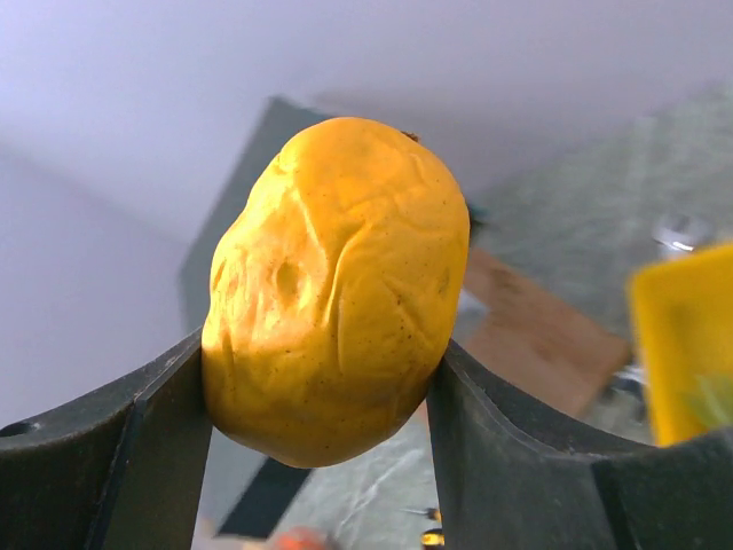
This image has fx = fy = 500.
Estimate how far from the lens the spot at 77,100 is. I need it in cm. Round it. Answer: 74 cm.
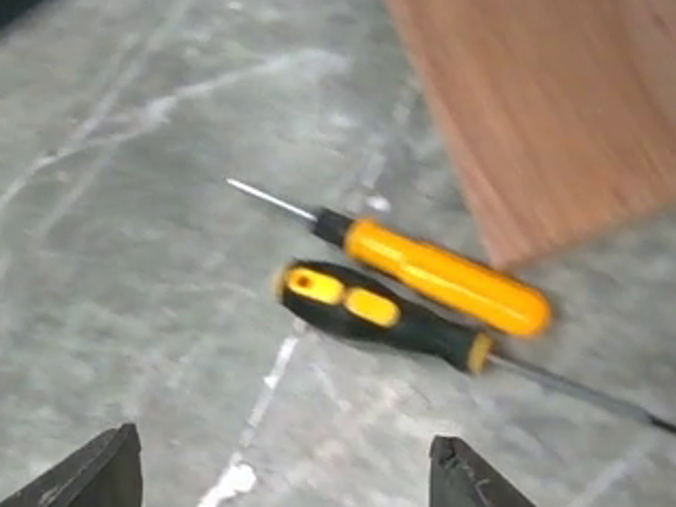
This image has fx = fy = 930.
Estimate how far from the lens the spot at 111,476 is. I need it in cm. Round it. Answer: 12 cm.
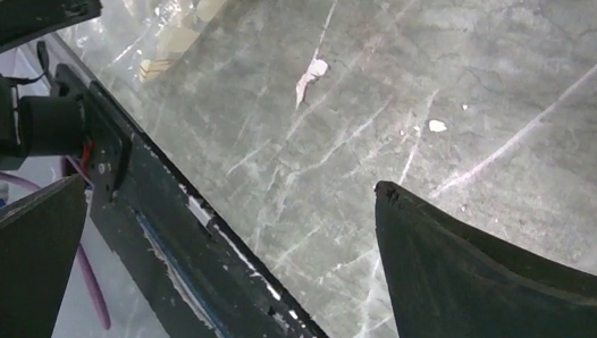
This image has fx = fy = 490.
Estimate how far from the lens the spot at 322,163 is. I need it in cm. Round it. Answer: 28 cm.
